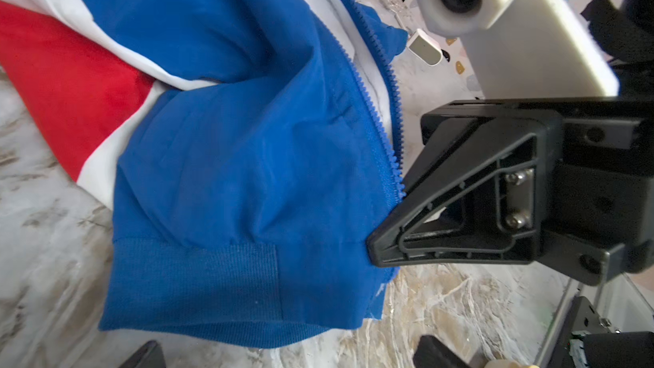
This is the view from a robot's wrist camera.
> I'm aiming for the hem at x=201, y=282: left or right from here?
Should be left.
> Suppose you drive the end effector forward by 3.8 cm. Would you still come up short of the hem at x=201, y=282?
yes
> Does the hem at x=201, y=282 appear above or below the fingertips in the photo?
The hem at x=201, y=282 appears above the fingertips in the photo.
